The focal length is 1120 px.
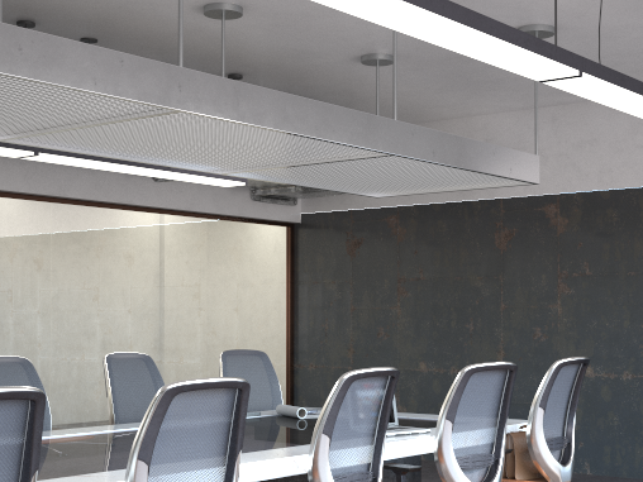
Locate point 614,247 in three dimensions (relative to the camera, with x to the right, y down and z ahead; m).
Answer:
(2.59, 0.06, 9.84)

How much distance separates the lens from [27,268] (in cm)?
959

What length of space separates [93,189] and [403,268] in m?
3.19

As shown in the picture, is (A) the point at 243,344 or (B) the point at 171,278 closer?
(B) the point at 171,278

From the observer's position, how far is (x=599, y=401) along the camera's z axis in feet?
32.3

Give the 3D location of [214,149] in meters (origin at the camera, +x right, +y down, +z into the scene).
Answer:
(-0.59, -0.50, 6.28)

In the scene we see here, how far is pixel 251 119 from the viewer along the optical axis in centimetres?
537

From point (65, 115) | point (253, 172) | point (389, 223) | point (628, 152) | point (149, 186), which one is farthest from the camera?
point (389, 223)

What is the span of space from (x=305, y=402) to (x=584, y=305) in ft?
11.2

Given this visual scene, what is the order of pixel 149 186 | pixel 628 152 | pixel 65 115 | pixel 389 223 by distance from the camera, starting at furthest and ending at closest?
pixel 389 223
pixel 149 186
pixel 628 152
pixel 65 115

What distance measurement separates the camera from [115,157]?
6469 mm

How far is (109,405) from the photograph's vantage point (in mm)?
7037

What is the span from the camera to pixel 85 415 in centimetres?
997

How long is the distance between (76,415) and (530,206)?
178 inches

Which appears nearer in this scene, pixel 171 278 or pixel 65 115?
pixel 65 115

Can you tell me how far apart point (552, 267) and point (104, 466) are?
20.6ft

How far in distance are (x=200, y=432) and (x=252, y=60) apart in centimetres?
502

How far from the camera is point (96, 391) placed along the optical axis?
33.1 feet

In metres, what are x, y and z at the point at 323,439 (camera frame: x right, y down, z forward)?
(0.01, 0.84, 4.70)

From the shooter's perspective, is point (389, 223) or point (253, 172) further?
point (389, 223)

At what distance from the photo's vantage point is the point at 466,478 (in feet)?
17.7

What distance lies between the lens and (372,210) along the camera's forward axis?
456 inches

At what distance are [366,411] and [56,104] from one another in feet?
6.31
